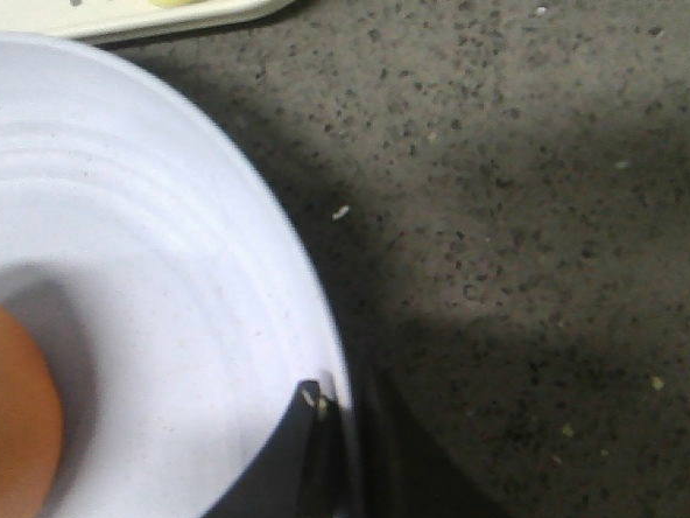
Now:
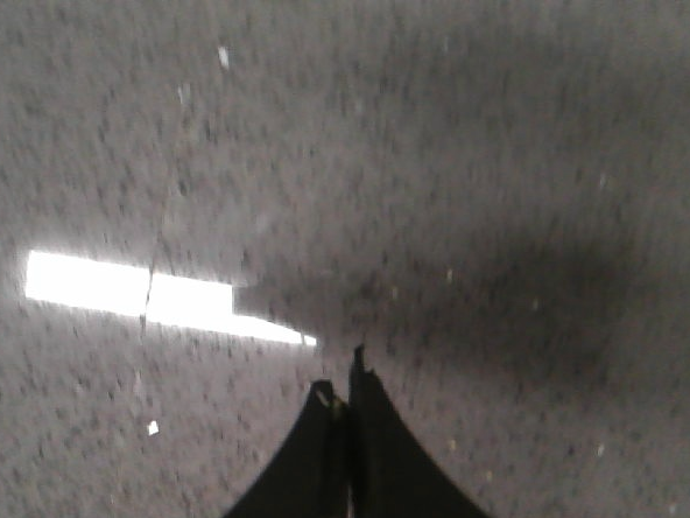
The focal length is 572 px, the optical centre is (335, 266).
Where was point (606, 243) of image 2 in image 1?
out of view
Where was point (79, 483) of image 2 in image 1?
out of view
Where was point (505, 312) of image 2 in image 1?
out of view
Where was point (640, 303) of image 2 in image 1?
out of view
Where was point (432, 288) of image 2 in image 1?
[631, 417]
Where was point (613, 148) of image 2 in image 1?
out of view
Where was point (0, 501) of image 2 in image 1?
out of view
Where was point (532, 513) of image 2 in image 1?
out of view
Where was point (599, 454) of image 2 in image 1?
out of view
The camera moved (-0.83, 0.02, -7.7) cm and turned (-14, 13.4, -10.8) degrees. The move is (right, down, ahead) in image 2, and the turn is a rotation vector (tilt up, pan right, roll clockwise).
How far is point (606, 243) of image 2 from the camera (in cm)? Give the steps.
Same point in image 1: out of view, so can't triangulate
Depth by eye ≈ 22.0 cm
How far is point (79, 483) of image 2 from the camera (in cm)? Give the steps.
Same point in image 1: out of view, so can't triangulate
Depth by eye ≈ 23.1 cm
